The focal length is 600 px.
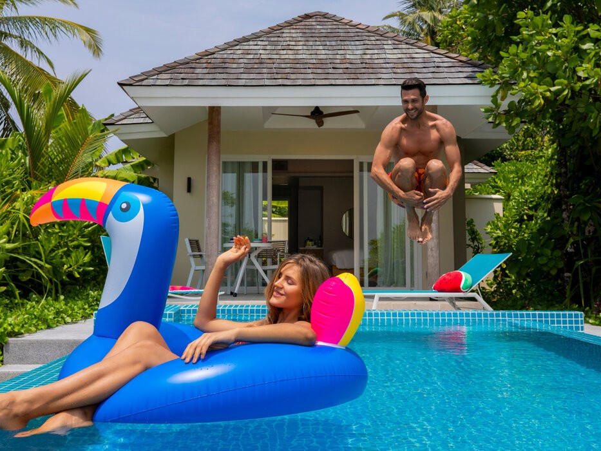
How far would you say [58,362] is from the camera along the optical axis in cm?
400

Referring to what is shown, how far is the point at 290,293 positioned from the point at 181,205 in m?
7.81

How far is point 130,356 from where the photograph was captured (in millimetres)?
2543

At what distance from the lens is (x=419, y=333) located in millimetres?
5863

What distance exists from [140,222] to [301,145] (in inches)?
305

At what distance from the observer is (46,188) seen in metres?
7.00

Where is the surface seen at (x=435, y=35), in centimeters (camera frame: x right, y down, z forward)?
(706, -993, 3118)

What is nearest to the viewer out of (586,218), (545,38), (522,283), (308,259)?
(308,259)

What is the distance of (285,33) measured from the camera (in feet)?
34.1

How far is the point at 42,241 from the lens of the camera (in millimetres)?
6426

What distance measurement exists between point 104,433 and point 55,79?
1681cm

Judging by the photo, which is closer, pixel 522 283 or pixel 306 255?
pixel 306 255

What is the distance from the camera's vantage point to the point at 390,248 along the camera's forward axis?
10536mm

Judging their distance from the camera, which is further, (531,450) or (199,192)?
(199,192)

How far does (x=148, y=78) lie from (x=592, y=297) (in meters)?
6.44

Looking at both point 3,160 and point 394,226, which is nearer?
point 3,160

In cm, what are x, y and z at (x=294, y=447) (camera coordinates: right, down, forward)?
(-3, 95, 255)

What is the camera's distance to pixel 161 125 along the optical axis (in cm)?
971

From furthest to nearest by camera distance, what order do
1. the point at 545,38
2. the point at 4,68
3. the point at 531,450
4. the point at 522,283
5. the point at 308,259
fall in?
the point at 4,68, the point at 522,283, the point at 545,38, the point at 308,259, the point at 531,450

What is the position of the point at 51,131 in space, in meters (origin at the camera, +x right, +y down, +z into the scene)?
(-3.26, -1.24, 7.81)

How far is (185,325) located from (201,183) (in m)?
7.20

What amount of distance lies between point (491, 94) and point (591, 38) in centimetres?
212

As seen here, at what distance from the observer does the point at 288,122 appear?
10195mm
